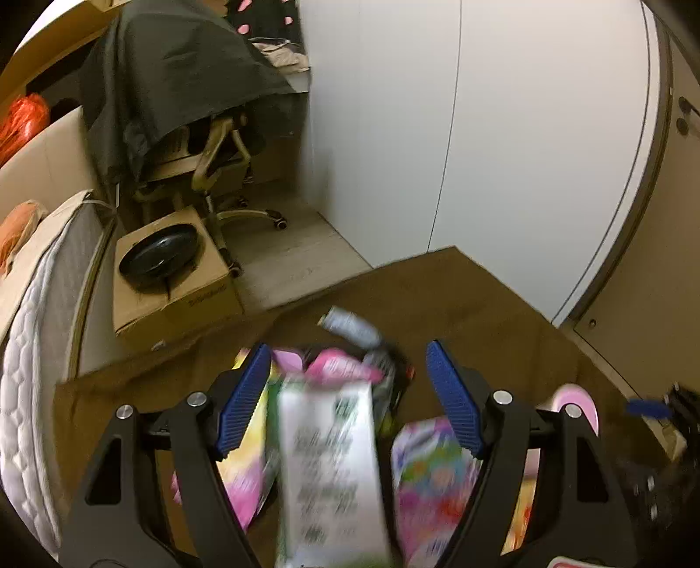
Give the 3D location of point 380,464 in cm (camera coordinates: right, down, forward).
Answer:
(2.1, 11.6, 13.7)

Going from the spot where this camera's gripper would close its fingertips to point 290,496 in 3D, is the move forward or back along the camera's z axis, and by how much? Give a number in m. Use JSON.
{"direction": "back", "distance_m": 0.028}

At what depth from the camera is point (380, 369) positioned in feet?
0.591

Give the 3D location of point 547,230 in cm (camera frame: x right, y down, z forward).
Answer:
(36.2, -8.7, 37.7)

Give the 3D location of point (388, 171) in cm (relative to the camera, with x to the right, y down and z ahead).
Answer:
(12.2, -31.7, 74.1)

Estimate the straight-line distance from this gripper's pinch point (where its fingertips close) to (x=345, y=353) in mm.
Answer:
69

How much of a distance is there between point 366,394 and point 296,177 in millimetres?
1451

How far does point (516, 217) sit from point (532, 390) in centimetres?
36.6

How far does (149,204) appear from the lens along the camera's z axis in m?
1.070

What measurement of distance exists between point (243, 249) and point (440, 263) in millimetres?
985

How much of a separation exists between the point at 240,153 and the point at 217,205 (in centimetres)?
44.0

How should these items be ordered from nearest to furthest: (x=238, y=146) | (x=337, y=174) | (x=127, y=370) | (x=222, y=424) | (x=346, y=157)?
1. (x=222, y=424)
2. (x=127, y=370)
3. (x=238, y=146)
4. (x=346, y=157)
5. (x=337, y=174)

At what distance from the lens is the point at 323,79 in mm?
815

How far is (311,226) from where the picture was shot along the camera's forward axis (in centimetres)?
124.8

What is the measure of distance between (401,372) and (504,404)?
0.428 ft

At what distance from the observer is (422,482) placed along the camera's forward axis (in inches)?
4.87

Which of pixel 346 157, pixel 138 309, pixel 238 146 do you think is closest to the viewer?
pixel 138 309

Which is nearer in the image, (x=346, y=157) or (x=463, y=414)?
(x=463, y=414)

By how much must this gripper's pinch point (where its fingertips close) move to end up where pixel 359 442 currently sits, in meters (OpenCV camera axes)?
(0.007, 0.055, -0.003)

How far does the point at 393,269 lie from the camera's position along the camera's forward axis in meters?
0.277

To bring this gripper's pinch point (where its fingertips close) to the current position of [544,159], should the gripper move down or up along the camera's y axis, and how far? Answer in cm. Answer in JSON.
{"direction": "up", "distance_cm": 23.7}

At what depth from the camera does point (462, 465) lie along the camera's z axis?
0.407 feet

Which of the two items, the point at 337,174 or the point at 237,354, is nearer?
the point at 237,354

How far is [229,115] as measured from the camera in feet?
2.093

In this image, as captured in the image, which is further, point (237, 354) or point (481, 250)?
point (481, 250)

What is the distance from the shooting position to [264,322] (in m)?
0.207

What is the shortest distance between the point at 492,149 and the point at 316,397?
1.689 ft
